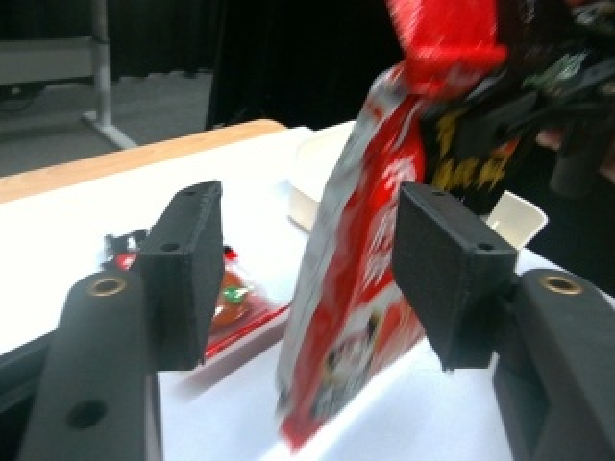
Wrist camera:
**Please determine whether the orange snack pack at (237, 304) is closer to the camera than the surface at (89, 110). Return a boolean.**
true

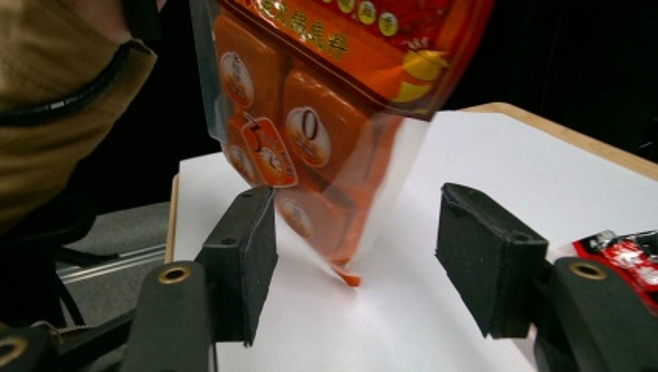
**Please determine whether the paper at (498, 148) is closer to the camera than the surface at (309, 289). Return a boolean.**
false

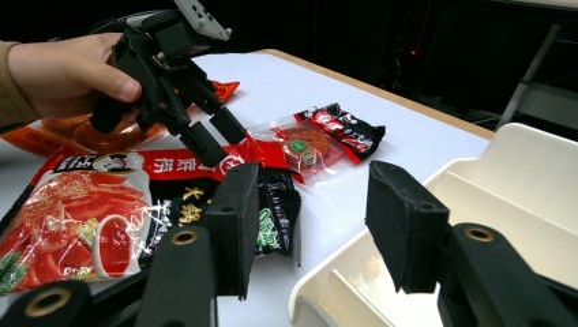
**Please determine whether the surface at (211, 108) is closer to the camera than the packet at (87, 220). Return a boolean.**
false

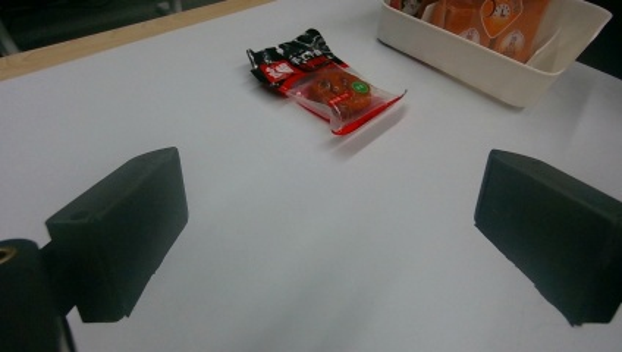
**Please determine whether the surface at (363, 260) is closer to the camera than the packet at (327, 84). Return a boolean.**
true

